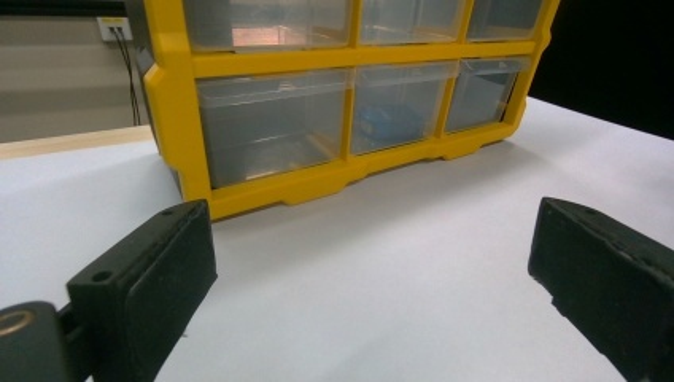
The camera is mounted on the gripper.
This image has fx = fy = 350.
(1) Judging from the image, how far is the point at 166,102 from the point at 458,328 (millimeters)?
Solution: 213 millimetres.
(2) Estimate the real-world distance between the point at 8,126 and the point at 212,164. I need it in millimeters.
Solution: 1427 millimetres.
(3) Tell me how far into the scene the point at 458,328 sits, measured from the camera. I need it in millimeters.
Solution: 200 millimetres.
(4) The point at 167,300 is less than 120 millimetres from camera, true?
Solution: Yes.
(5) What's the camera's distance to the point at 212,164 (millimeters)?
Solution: 243 millimetres.
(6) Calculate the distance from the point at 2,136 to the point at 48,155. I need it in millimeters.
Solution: 1254 millimetres.
